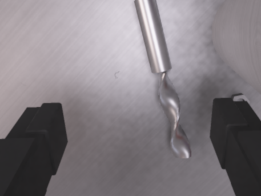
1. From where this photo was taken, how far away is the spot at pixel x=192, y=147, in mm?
173 millimeters
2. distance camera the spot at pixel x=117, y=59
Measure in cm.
16.4 centimeters
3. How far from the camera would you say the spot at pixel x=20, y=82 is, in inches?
6.7 inches
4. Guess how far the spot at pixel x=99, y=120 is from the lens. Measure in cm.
17.3 centimeters
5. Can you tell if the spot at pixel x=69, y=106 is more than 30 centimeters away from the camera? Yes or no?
no
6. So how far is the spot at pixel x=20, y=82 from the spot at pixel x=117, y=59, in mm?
58 millimeters
